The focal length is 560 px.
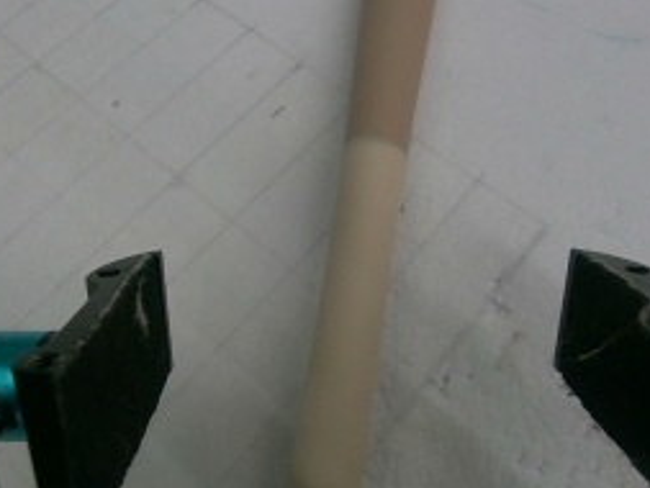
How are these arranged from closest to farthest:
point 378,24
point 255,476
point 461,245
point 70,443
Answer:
point 70,443 → point 255,476 → point 461,245 → point 378,24

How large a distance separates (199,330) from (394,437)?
0.049 meters

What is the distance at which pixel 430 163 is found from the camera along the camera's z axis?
143 mm

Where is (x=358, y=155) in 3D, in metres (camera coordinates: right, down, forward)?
(0.008, -0.022, 0.139)

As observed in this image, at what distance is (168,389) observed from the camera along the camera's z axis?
0.391 ft

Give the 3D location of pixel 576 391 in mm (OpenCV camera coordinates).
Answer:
(42, 25, 94)

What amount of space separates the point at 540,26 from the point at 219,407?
0.443 ft

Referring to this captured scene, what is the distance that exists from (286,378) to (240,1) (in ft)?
0.368

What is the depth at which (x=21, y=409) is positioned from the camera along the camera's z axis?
0.061 meters

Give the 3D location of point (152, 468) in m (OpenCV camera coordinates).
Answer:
(-0.036, 0.047, 0.112)

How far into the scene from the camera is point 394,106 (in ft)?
0.475

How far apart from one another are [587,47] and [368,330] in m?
0.105

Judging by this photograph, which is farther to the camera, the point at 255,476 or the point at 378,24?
the point at 378,24

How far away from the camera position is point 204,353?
0.123 metres

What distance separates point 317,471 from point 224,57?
0.113 meters

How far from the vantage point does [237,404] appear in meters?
0.118

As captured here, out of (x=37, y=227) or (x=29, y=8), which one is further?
(x=29, y=8)

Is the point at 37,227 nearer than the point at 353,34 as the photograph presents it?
Yes

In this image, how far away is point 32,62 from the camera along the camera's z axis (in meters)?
0.157

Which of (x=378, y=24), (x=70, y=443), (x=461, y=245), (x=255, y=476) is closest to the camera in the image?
(x=70, y=443)

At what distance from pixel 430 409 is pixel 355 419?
1.8cm

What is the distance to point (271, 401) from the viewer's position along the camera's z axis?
118mm

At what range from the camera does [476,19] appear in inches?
6.43
